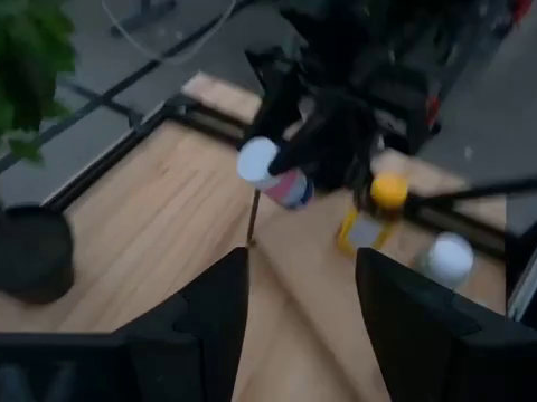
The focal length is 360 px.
Laterally, the white cap @ column 257, row 152 lies away from the gripper tips by 2.4 cm left.
Ignoring sideways offset, the small white bottle @ column 444, row 262 is ahead of the fingertips along the tool axis by 29.5 cm.
For the fingertips to be even with the white cap @ column 257, row 152, the arm must advance 19.1 cm.
The left-right offset of the small white bottle @ column 444, row 262 with respect to the end effector is 19.8 cm right.
